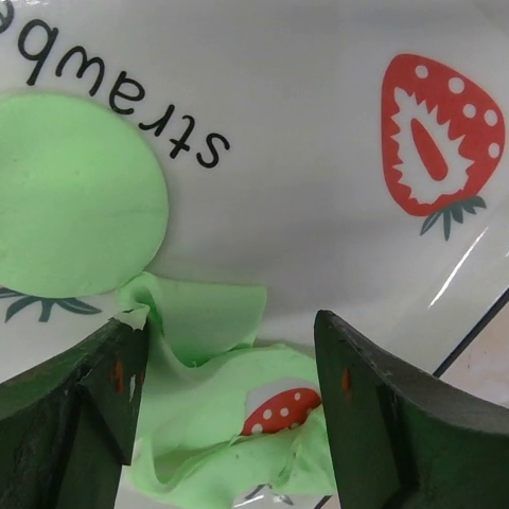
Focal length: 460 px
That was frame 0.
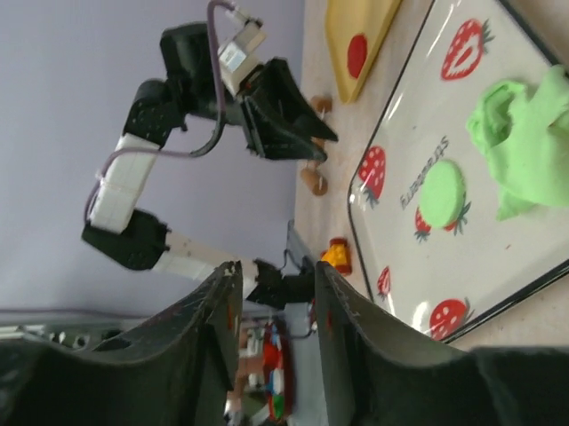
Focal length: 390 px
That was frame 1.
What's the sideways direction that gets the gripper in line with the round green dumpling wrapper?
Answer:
Right
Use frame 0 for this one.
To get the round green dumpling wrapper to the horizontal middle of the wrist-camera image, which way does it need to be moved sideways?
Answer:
Right
